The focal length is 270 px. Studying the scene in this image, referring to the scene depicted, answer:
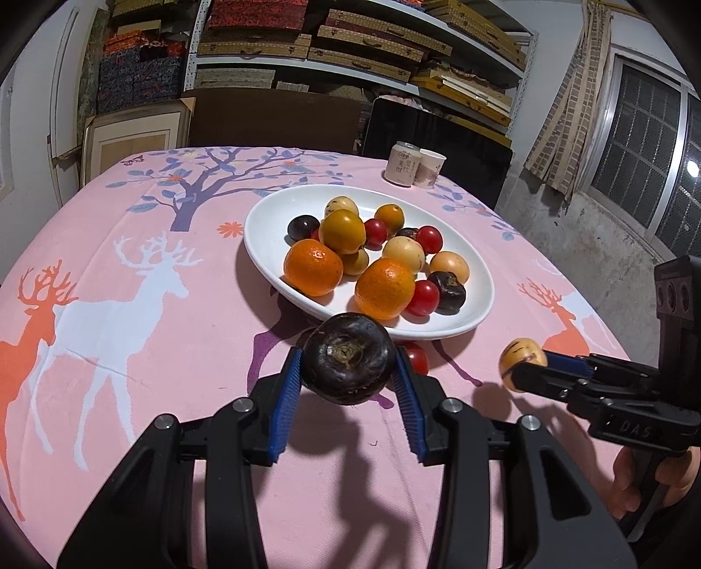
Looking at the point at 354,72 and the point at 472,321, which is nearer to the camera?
the point at 472,321

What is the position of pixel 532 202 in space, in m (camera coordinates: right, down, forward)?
(1.178, -0.545, 1.341)

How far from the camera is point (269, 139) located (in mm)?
1120

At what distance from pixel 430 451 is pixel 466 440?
11 millimetres

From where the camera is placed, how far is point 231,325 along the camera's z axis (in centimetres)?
18.5

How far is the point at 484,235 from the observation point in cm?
44.1

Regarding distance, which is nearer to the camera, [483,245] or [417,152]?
[483,245]

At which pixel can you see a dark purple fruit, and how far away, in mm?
[349,358], 111 mm

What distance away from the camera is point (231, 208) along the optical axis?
0.308 meters

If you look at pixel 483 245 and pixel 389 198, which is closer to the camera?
pixel 389 198

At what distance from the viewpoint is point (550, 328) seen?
275 mm

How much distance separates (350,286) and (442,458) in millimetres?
180

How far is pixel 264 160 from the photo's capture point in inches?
18.98

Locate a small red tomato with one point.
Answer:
(416, 357)

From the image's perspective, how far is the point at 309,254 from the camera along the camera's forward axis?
188 millimetres

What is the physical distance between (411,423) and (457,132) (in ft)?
5.170

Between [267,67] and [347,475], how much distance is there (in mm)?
1476

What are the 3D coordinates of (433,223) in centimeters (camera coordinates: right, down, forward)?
(11.6, -8.7, 34.0)

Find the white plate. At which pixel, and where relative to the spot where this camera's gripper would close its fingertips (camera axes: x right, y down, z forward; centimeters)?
[272, 210], offset (-7.9, -11.8, 14.2)

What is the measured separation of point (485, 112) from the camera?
1.192 metres

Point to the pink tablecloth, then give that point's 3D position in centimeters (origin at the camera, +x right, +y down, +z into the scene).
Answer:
(132, 350), at (-14.8, 4.3, 13.9)
